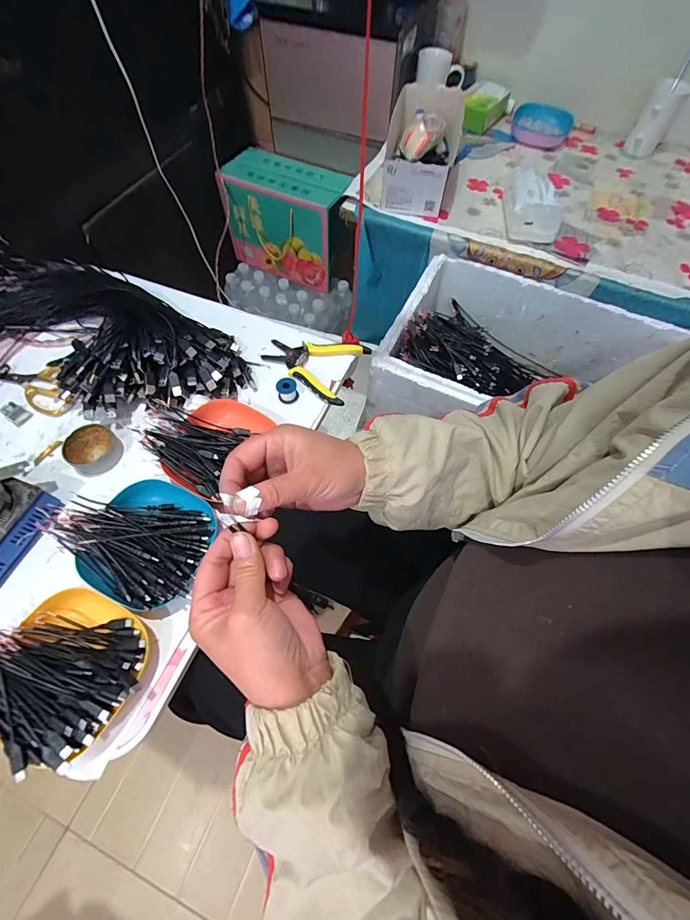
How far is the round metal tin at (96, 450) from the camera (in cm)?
50.4
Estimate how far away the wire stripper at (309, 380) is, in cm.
58.6
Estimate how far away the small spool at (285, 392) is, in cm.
55.3
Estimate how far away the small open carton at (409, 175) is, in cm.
75.6
